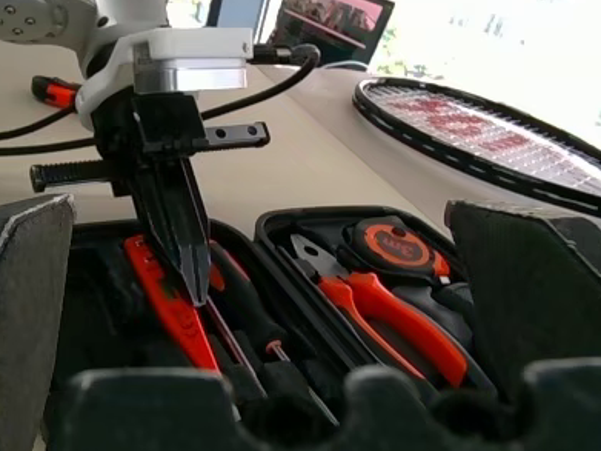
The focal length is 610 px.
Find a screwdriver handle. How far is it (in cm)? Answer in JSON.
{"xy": [377, 304], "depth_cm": 31.5}
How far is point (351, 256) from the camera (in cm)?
35.7
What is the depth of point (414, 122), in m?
0.624
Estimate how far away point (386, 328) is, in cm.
30.7
